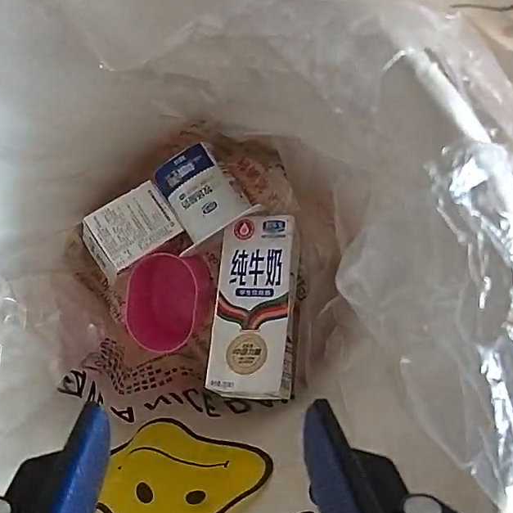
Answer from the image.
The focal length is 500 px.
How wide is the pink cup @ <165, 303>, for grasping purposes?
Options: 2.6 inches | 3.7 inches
2.6 inches
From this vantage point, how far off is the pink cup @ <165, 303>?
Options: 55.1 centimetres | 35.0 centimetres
35.0 centimetres
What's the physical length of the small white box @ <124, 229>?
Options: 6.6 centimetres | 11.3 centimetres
6.6 centimetres
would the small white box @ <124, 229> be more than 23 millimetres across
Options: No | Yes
Yes
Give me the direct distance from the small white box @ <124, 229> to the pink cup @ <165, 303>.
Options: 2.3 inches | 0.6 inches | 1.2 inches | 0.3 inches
2.3 inches
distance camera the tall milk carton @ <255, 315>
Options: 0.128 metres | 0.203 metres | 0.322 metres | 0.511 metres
0.322 metres
